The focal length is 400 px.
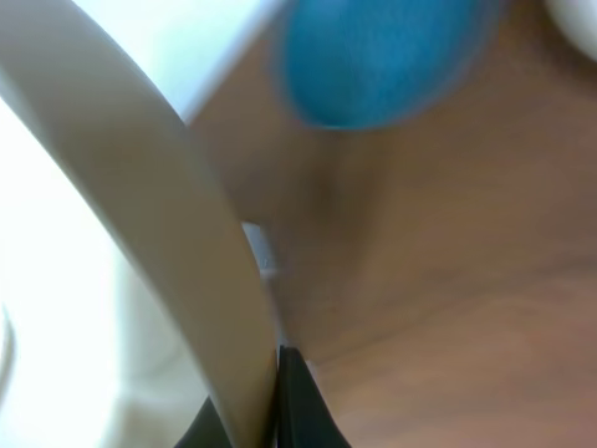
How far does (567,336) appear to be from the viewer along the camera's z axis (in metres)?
0.28

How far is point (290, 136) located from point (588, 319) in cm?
31.9

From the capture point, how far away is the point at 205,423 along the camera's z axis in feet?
0.20

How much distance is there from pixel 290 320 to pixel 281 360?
36.1cm

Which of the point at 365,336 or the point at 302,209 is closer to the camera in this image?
the point at 365,336

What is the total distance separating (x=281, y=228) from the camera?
1.520ft

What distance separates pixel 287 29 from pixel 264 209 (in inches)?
8.80

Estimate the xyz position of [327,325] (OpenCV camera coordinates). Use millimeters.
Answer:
(28, 100, 406)

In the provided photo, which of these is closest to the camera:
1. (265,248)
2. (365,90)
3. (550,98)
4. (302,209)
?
(550,98)

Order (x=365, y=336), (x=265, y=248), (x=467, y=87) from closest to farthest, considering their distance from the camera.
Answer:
1. (x=467, y=87)
2. (x=365, y=336)
3. (x=265, y=248)

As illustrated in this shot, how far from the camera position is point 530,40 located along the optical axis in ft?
1.02

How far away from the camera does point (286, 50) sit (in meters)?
0.49

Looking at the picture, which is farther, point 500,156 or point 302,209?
point 302,209

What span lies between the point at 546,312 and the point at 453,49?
8.59 inches

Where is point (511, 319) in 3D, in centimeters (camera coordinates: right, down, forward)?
(14.9, 6.7, 30.1)

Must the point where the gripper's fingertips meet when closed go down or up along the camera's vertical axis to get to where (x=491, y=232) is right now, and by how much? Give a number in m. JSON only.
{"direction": "up", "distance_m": 0.028}

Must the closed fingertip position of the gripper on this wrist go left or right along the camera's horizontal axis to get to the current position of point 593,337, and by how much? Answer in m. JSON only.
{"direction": "right", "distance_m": 0.193}

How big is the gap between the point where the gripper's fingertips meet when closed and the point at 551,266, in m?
0.26

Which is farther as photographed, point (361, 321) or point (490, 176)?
point (361, 321)

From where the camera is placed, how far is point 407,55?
378 millimetres

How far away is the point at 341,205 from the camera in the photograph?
0.41m

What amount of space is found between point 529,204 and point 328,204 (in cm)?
17.8

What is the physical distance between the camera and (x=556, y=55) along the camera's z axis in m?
0.30

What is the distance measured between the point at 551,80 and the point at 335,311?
0.838 feet

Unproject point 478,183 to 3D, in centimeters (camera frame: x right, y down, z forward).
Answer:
(13.7, -3.1, 32.6)

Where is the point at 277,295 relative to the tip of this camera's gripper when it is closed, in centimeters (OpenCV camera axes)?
(-1.4, 4.6, 36.1)

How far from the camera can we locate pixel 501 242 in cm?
31.0
